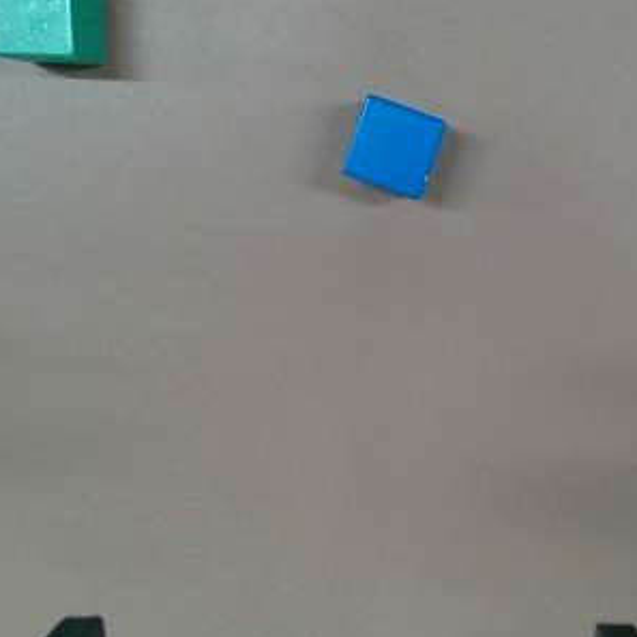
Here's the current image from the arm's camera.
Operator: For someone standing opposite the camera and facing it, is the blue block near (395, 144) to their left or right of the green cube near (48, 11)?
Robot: left
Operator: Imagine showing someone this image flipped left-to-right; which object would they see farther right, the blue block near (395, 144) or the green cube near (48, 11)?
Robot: the green cube
